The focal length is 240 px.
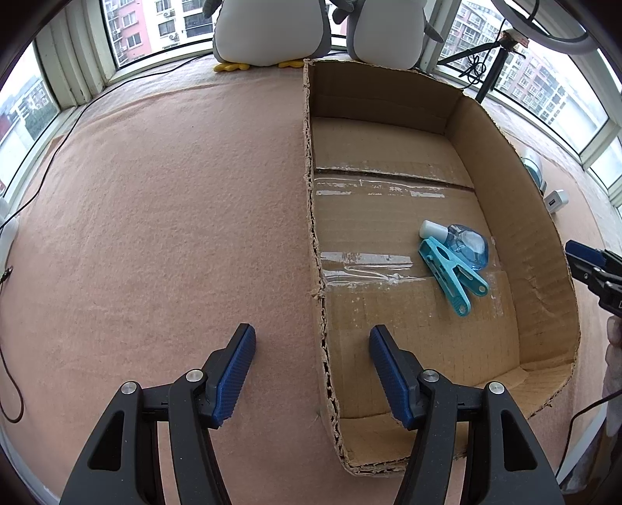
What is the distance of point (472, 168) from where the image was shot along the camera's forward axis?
0.18m

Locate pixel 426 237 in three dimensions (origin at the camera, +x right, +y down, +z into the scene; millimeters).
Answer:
(76, -18, 146)

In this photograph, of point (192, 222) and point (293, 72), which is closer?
point (192, 222)

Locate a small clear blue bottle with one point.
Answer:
(469, 245)

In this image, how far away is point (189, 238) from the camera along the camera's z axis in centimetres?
14.5

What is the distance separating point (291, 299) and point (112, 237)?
0.15 m

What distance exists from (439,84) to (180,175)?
24.9 centimetres

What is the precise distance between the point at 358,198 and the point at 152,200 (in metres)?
0.16

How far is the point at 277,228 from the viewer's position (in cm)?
15.2

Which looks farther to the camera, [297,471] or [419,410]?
[297,471]

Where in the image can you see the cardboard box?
(317, 233)

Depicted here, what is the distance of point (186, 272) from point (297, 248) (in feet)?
0.24

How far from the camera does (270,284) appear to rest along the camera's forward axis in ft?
0.45

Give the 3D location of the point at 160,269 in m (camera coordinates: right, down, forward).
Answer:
(-0.099, 0.003, 0.135)

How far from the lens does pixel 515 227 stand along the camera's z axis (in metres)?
0.14

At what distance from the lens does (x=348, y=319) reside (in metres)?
0.13

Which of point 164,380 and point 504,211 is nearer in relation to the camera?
point 164,380

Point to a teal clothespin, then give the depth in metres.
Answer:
[453,274], 0.126 metres

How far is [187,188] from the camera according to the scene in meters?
0.16

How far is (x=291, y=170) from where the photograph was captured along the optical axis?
0.17 m
